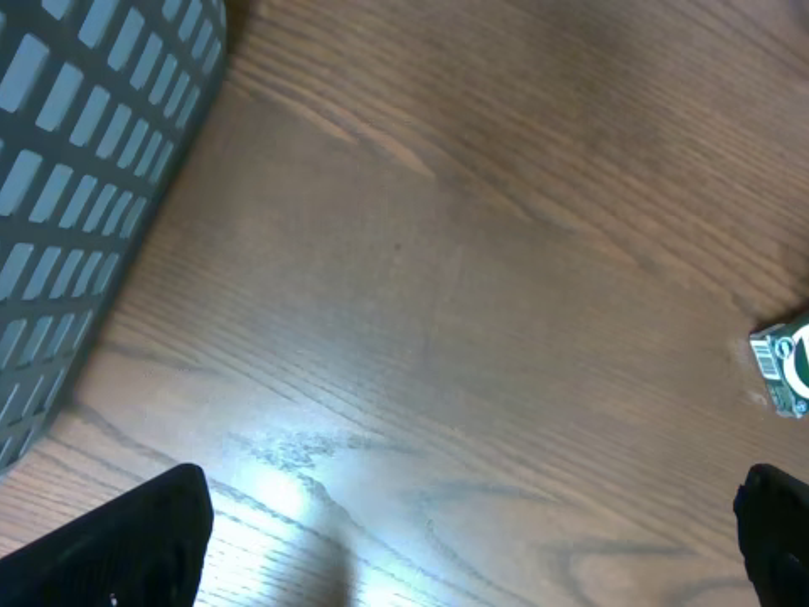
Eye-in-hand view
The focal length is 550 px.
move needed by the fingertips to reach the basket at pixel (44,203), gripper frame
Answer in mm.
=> 179 millimeters left, 10 millimeters up, 154 millimeters forward
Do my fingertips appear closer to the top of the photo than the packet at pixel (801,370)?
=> no
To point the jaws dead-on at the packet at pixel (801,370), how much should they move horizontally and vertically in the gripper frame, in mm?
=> 241 millimeters right, 143 millimeters down
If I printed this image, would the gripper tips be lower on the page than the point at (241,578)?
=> no
